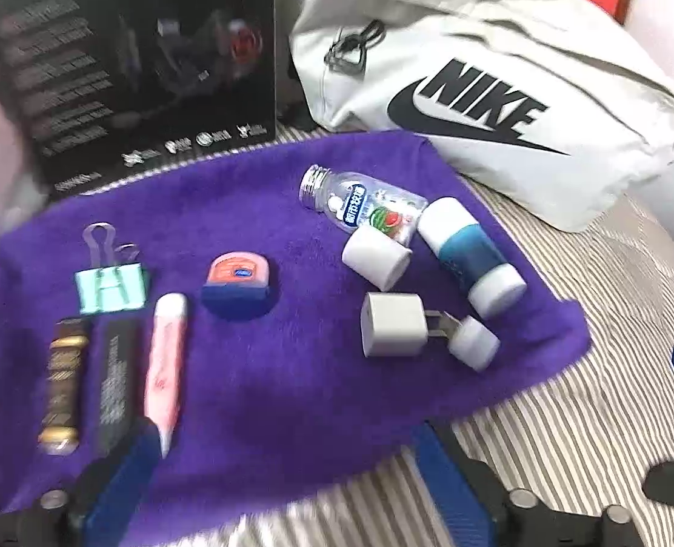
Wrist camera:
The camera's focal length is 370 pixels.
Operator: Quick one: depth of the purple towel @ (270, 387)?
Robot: Approximately 180 millimetres
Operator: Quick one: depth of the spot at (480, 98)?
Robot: Approximately 249 millimetres
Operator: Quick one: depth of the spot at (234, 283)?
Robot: Approximately 194 millimetres
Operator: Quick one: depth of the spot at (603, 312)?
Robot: Approximately 249 millimetres
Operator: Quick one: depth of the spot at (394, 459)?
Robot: Approximately 167 millimetres
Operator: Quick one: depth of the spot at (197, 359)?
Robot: Approximately 184 millimetres
